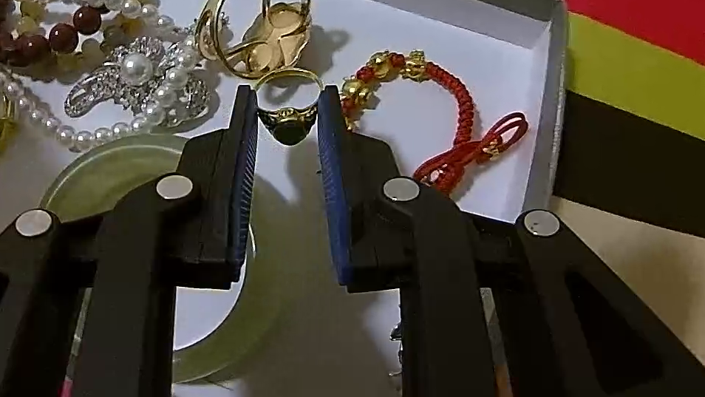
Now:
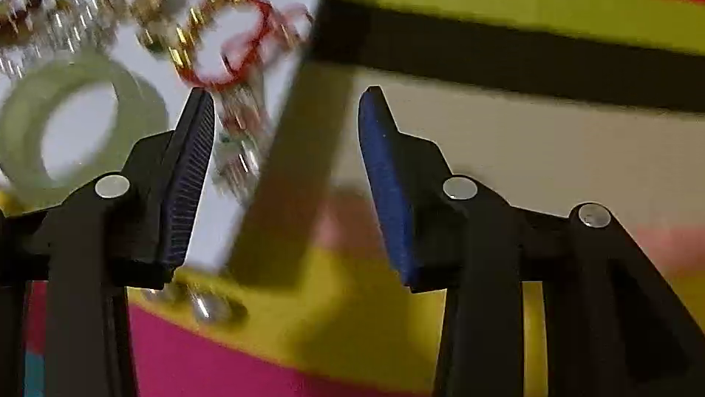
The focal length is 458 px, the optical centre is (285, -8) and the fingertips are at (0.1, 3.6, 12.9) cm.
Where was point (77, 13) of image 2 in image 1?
[159, 51]
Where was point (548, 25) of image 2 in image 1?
out of view
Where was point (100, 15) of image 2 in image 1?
[196, 60]
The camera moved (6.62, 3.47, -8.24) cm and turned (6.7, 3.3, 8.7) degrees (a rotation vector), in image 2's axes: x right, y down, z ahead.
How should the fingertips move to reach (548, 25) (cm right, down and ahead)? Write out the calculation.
Match in image 1: out of view, so can't triangulate
Estimated depth ~ 21.0 cm
Right of the camera ~ 13.7 cm
Down from the camera ~ 1.7 cm
Offset = (right, down, depth) - fingertips = (13.7, 1.7, 21.0) - (0.1, 3.6, 12.9) = (13.6, -1.9, 8.1) cm
Is that point where the fingertips would close? no
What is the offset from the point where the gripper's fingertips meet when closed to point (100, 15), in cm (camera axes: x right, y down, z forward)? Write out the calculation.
Match in image 1: (196, 60)
Lens distortion: small
Corrected for the turn = (196, 60) rotated by (-6.7, -3.3, -8.7) degrees = (182, 132)
Shift in y = 132 - 15 = 117 px
Pixels from centre = 132 - (-8) = 140 px
Depth = (focal length * move down - pixels from centre * move ahead) / shift = (458 * 3.47 - 140 * (-8.24)) / 117 = (1589.26 - (-1153.6)) / 117 = 2742.86 / 117 = 23.4 cm
Right of the camera ~ -10.0 cm
Down from the camera ~ 1.3 cm
Offset = (right, down, depth) - fingertips = (-10.0, 1.3, 23.4) - (0.1, 3.6, 12.9) = (-10.1, -2.3, 10.5) cm
Is that point where the fingertips would close? no
